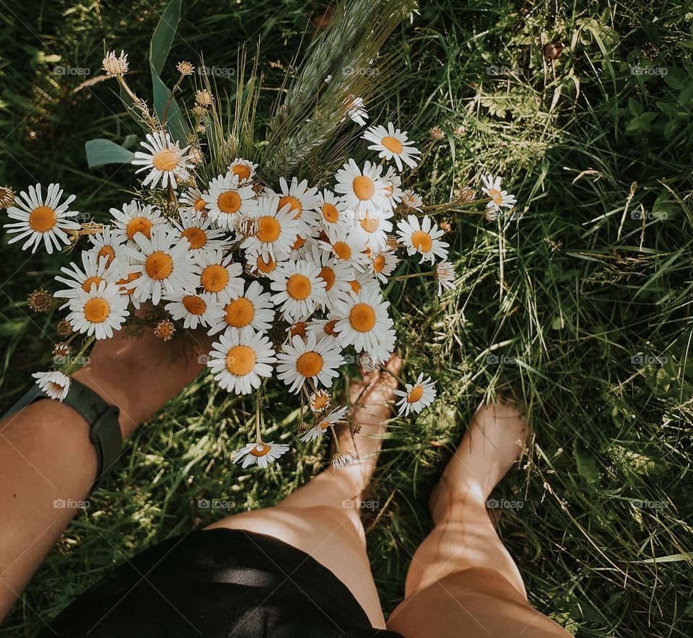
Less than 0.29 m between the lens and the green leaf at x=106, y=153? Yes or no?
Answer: no
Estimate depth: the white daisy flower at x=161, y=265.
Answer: 0.522 m
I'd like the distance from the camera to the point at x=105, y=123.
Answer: 0.810 m
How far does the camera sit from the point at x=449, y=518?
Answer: 0.797 m
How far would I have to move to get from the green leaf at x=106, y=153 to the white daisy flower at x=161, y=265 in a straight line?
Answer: 0.165 m
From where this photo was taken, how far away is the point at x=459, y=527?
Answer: 0.784 m
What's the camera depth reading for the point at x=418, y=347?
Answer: 0.818 m
